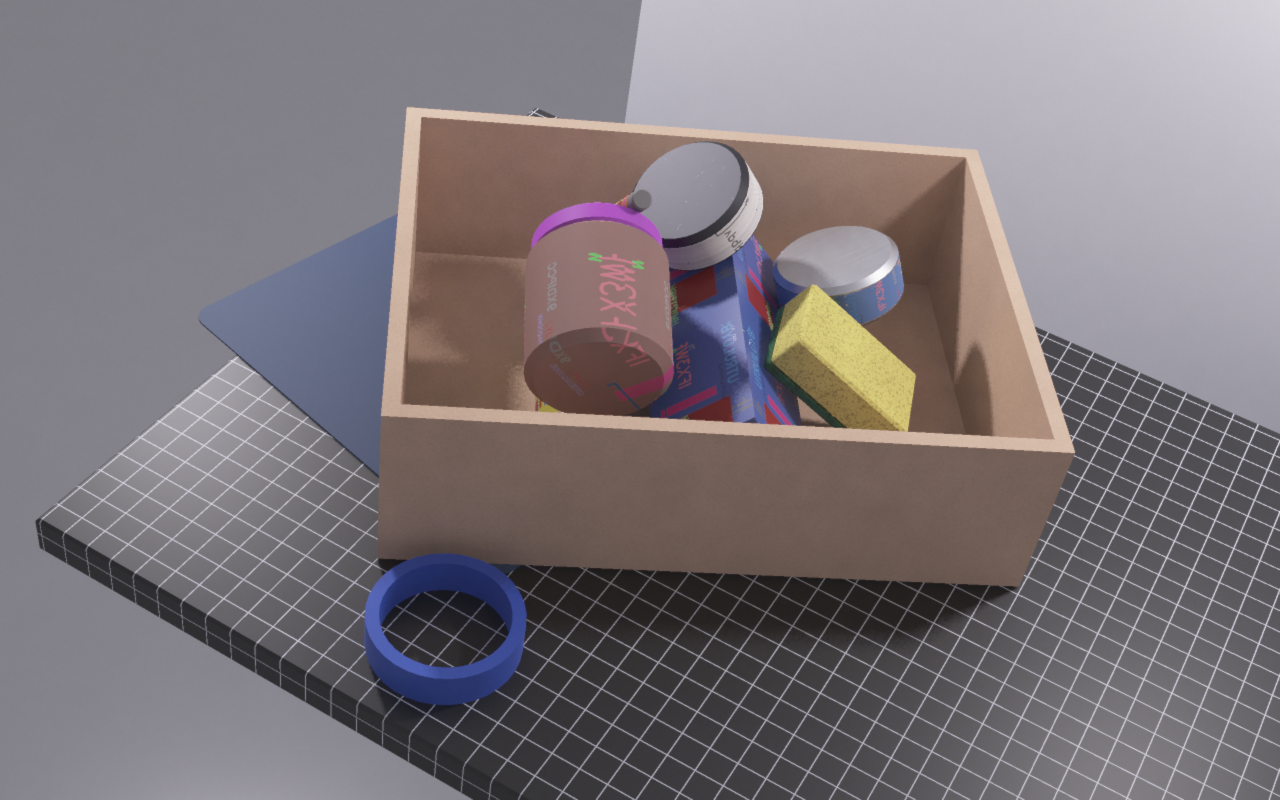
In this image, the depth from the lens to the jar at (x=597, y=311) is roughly 1.01 m.
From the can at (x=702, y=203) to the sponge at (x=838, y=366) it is 0.14 m.
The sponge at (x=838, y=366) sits 1.07 m from the camera.
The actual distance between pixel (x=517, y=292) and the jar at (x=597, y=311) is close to 0.23 m.
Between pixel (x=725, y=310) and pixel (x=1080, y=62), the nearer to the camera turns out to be pixel (x=725, y=310).
